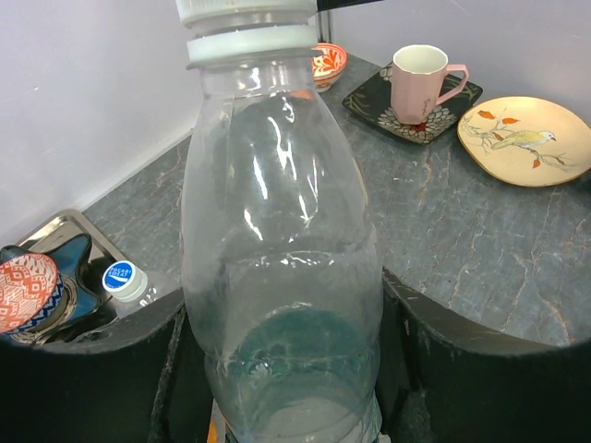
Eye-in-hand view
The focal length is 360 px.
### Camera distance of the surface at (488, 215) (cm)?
It's roughly 53.3 centimetres from the lens.

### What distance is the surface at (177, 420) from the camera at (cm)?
It's 8.3 centimetres away.

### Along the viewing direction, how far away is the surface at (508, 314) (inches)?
Looks like 17.7 inches.

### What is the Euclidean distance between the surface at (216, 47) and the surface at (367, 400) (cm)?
Around 9.5 centimetres, point to point.

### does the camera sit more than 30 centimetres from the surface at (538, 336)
Yep.

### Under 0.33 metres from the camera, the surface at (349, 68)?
Nope.

